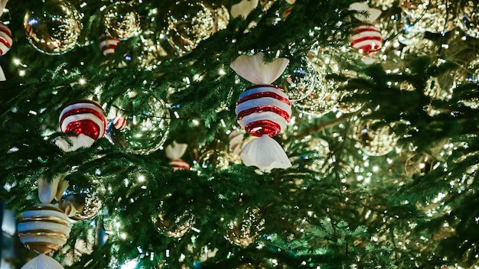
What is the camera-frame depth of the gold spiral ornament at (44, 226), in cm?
271.1
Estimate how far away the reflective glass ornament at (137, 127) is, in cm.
272.5
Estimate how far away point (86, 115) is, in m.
2.879
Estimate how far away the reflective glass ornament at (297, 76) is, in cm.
281.8
